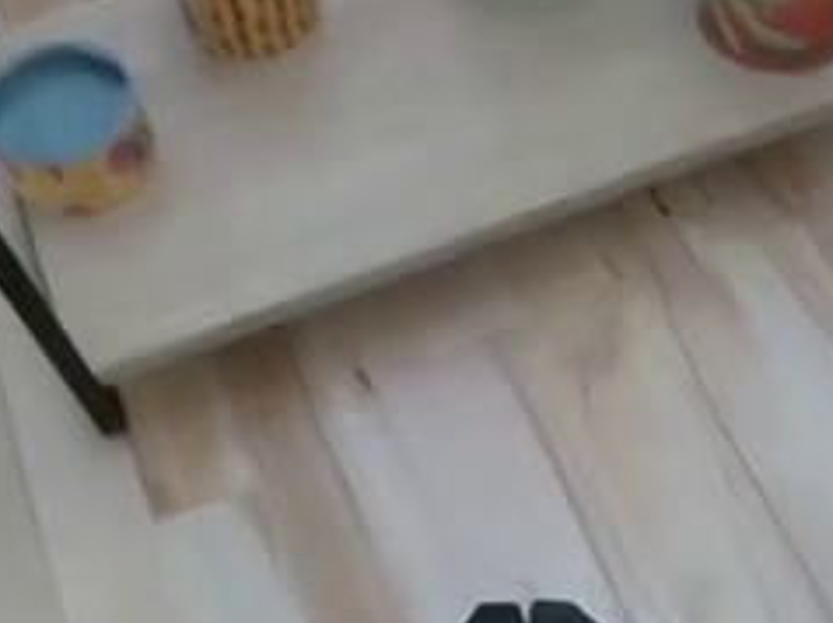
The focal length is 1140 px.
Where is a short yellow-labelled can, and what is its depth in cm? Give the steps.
Pixel: (68, 124)
Edge pixels: (36, 49), (101, 212)
Apparent size = √((101 - 36)² + (212 - 49)²) = 175 px
True size ≈ 7.5 cm
Depth = focal length · true size / apparent size = 1140 · 7.5 / 175 = 48.9 cm
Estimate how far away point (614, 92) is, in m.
0.481
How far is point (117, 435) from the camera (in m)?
0.477
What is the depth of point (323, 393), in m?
0.479
